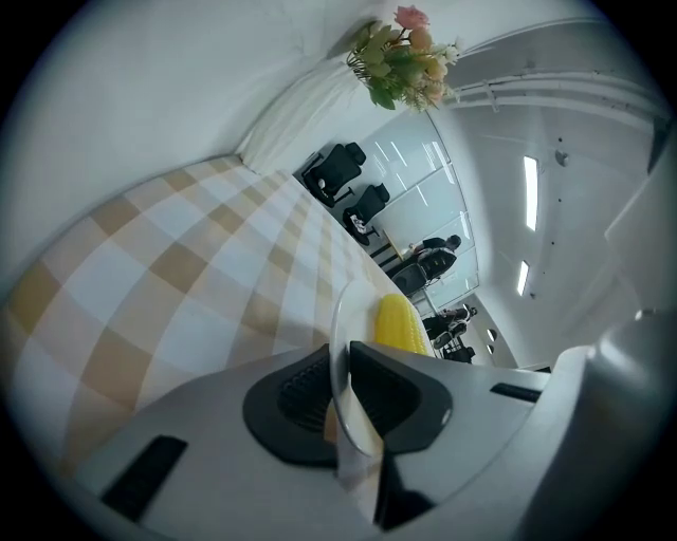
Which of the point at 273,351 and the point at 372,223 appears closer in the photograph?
the point at 273,351

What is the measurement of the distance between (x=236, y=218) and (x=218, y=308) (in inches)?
3.89

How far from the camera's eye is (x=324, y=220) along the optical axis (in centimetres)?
35.4

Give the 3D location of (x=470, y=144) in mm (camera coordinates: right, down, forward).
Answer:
(2161, -2081, 1853)

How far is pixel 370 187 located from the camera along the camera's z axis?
7.289 ft

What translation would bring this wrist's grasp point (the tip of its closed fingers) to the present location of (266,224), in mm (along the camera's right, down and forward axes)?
(-100, -105, 70)

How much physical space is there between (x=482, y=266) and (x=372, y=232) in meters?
3.731

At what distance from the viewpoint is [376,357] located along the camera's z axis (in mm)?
80

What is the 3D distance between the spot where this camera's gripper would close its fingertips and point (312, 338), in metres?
0.053

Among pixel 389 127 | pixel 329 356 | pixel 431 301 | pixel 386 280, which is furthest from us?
pixel 431 301

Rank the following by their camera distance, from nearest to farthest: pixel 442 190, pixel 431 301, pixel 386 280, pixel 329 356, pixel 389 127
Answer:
pixel 329 356 < pixel 386 280 < pixel 389 127 < pixel 442 190 < pixel 431 301

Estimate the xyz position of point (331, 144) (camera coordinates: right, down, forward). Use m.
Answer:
(-0.144, -1.702, 1.888)

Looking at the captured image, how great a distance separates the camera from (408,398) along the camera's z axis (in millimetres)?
57

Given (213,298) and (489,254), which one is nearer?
(213,298)

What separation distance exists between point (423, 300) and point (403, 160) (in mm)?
3319

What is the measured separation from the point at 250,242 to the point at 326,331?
0.401ft

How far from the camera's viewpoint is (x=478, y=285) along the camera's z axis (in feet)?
13.746

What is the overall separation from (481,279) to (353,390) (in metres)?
5.878

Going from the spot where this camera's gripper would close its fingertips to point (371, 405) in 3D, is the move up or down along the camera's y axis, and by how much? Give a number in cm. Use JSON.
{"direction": "down", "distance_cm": 3.1}

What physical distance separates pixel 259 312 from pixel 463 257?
4.525 m

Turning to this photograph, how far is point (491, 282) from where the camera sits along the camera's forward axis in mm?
4101

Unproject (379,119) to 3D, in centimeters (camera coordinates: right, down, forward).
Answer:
(51.3, -203.9, 171.5)

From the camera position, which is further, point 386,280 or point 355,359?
point 386,280

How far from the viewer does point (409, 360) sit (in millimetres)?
73

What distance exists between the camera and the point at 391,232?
9.476 feet

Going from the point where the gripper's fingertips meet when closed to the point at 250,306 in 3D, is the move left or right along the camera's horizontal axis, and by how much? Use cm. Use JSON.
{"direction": "left", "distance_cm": 7.9}

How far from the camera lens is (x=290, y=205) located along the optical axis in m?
0.258
